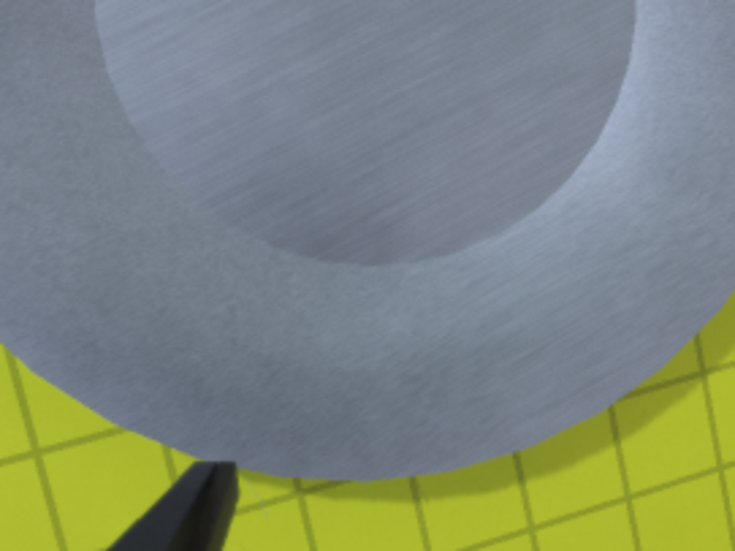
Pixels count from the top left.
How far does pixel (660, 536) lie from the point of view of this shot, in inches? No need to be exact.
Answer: 11 inches
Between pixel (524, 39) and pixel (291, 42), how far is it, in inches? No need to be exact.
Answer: 2 inches
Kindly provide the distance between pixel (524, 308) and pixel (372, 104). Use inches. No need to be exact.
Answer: 2 inches
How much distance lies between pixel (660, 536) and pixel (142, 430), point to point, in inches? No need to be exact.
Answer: 5 inches
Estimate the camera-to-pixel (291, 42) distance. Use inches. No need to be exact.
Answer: 10 inches
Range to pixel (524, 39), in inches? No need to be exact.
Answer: 10 inches
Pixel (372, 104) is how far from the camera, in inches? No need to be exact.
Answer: 10 inches
